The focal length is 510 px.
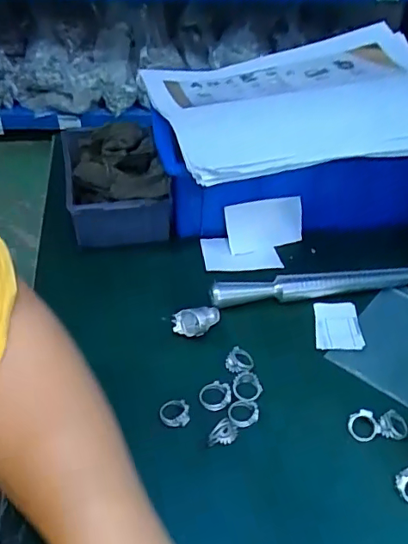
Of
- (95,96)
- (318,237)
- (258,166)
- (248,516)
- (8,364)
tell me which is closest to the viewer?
(8,364)

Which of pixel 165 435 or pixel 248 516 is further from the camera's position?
pixel 165 435

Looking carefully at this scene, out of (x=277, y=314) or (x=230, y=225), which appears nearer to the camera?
(x=277, y=314)

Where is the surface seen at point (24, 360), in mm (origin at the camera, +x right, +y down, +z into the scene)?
(-89, 44, 249)

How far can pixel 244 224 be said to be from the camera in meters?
0.49

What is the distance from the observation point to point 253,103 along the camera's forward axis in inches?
19.08

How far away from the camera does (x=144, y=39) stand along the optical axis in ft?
6.03

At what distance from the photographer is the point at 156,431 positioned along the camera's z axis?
13.96 inches

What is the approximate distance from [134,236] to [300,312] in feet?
0.57

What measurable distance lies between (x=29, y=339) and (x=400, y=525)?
25.6cm

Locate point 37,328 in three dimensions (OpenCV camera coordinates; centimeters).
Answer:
(-8.8, 3.0, 26.7)

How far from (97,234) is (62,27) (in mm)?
1823

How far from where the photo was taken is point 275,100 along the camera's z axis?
0.50 m

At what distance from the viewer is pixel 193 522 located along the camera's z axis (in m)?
0.32

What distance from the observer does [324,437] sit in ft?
1.18

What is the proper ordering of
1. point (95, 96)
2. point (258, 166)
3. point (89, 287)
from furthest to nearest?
point (95, 96)
point (89, 287)
point (258, 166)

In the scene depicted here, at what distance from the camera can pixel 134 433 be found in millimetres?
355

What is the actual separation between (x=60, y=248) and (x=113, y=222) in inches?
2.36

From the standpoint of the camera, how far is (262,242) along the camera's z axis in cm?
50.0

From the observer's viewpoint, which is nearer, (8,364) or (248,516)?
(8,364)

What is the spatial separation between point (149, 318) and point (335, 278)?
16.7 cm

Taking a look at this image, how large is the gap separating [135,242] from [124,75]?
1651 millimetres

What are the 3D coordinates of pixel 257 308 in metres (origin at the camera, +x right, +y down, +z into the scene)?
(0.047, 0.033, 0.447)
